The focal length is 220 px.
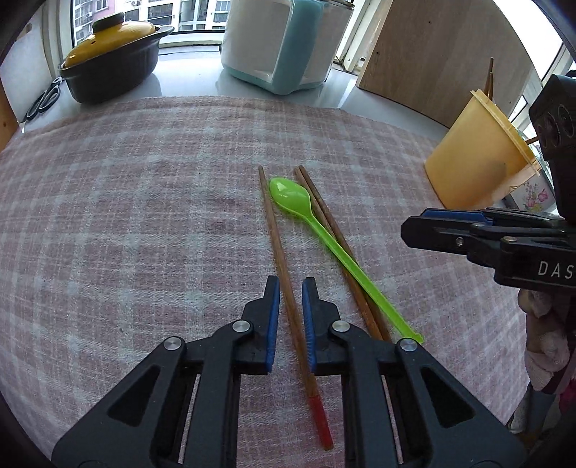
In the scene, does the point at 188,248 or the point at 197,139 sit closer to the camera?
the point at 188,248

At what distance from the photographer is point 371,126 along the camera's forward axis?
27.2 cm

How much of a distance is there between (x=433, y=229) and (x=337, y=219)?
8.4cm

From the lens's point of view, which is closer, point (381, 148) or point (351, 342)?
point (351, 342)

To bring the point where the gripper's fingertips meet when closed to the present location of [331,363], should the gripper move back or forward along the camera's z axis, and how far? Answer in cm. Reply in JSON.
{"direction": "back", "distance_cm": 6.5}

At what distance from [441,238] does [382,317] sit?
0.253ft

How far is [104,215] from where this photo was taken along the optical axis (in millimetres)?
128

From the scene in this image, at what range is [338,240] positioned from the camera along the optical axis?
170 mm

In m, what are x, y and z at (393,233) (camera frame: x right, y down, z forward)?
(0.096, 0.006, 0.189)

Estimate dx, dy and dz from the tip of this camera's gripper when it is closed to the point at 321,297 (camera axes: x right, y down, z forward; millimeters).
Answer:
(23, 14, 15)

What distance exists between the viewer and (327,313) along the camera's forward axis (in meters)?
0.090

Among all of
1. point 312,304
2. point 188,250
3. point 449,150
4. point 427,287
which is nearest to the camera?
point 312,304

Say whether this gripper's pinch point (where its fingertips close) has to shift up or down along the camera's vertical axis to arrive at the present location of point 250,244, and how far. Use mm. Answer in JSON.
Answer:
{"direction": "up", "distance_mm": 23}

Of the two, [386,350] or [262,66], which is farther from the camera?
[262,66]

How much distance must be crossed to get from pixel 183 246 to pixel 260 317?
0.270ft

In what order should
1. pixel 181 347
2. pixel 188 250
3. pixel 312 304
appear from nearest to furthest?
pixel 181 347, pixel 312 304, pixel 188 250

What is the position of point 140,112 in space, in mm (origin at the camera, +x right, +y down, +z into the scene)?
(-168, -130, 184)

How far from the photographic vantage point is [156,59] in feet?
0.703

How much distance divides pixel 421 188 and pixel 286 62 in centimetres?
21.2

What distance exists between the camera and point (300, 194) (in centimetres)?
16.8

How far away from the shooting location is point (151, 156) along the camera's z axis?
0.533ft

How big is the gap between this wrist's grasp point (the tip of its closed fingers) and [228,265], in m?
0.042

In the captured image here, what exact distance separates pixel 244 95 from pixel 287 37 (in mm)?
99

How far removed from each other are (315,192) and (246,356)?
0.145 metres

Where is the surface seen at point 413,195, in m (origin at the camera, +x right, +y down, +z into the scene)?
(0.143, -0.037, 0.225)

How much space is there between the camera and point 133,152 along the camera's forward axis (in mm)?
160

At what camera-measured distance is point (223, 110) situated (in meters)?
0.212
